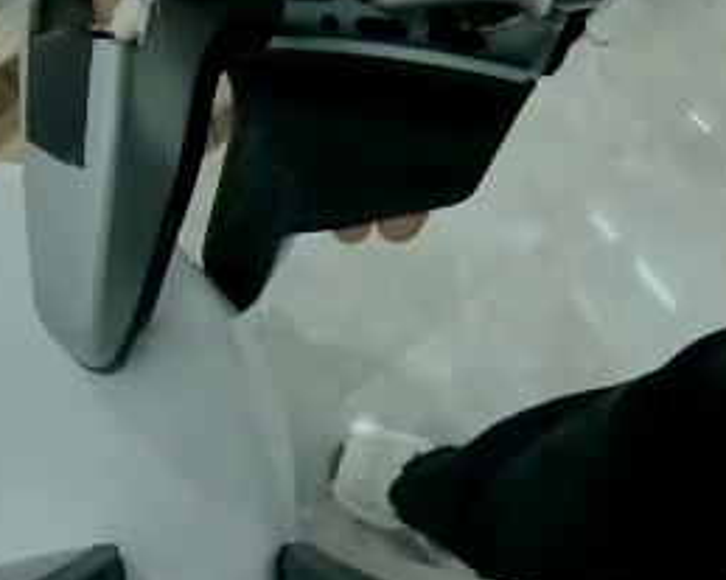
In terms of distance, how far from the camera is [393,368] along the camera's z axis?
640 millimetres

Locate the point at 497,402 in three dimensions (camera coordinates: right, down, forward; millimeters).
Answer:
(202, 158, 643)

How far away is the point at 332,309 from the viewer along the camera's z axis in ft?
2.19

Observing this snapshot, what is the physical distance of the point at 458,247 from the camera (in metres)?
0.74

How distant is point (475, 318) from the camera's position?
2.275ft

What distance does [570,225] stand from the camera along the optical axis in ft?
2.62

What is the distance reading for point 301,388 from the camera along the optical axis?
0.61 meters

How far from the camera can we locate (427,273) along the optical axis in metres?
0.71

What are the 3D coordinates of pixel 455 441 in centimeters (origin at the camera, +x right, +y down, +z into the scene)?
(13.8, 20.8, 60.7)

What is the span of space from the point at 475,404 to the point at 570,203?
430 millimetres

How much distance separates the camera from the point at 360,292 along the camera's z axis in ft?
2.25

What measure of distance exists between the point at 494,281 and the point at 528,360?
133 millimetres

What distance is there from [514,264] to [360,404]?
35.0 centimetres

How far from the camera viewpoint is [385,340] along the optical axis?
0.66 m

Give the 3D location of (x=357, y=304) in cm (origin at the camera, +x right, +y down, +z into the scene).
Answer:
(-0.8, 2.1, 67.6)

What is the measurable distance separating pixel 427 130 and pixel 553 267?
70.6 centimetres

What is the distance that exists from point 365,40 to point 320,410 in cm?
55.0

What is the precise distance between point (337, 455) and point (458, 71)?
1.798ft
